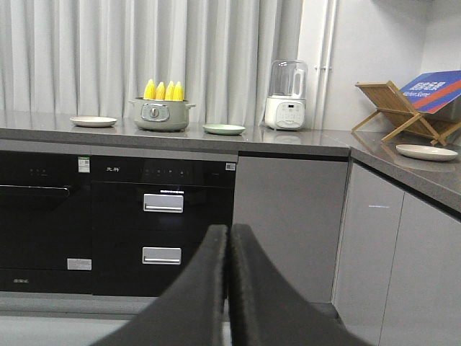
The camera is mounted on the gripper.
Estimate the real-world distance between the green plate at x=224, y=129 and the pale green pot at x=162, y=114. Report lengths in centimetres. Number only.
27
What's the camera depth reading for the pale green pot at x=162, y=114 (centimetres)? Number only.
151
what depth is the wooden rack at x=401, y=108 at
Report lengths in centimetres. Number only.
167
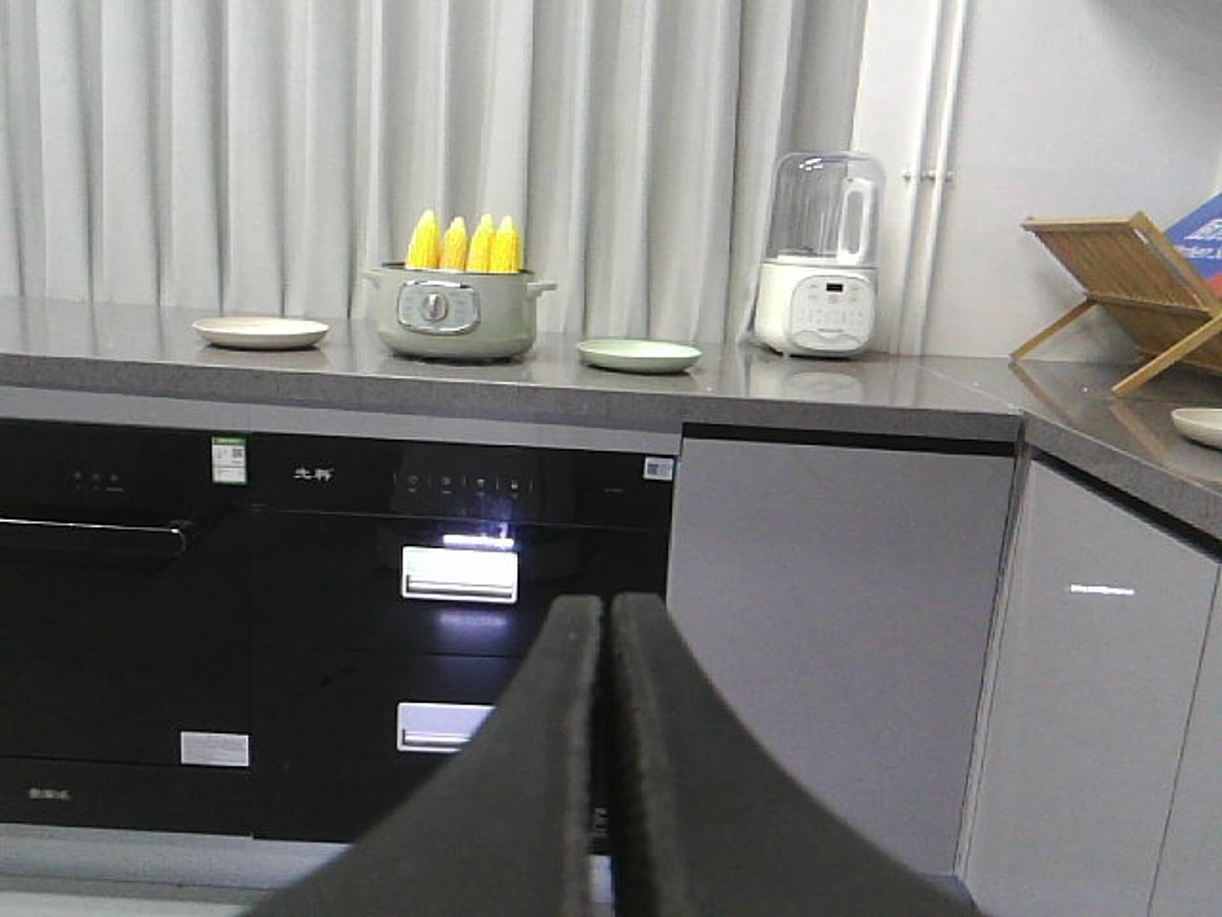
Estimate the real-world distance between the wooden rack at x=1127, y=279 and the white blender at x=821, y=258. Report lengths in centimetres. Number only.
50
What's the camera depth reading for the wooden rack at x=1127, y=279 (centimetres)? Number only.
159
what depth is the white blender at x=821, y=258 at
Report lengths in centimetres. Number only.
170
